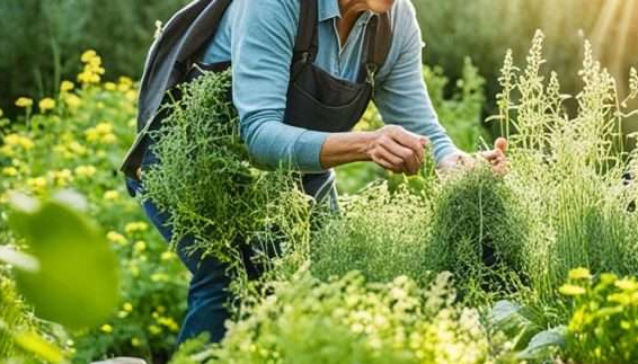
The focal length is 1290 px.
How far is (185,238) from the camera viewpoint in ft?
12.5

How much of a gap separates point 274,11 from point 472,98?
12.6ft

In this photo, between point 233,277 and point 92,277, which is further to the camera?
point 233,277

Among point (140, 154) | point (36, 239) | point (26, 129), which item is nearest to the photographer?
point (36, 239)

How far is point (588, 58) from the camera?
12.6ft

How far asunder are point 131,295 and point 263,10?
2618 mm

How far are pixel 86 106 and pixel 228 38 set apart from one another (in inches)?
148

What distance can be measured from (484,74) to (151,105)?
463cm

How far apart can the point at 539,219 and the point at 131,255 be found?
127 inches

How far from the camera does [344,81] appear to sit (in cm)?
389

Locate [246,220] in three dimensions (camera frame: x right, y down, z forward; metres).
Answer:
(-0.20, 0.11, 3.59)

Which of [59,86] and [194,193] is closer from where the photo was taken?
[194,193]

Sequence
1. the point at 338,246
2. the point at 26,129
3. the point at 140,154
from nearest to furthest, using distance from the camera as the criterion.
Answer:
the point at 338,246, the point at 140,154, the point at 26,129

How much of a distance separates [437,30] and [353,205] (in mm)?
4824

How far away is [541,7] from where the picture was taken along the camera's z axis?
8113 millimetres

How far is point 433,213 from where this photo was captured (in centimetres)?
350

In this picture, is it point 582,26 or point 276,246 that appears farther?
point 582,26

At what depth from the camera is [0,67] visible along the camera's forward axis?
8.56 m

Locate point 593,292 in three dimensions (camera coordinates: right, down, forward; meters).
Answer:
(0.57, 0.23, 2.67)

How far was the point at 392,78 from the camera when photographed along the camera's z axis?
164 inches

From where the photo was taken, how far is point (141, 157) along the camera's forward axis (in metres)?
3.97

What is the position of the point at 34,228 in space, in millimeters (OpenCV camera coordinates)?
(-431, 70, 1997)

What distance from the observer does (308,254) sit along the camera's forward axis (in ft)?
11.1
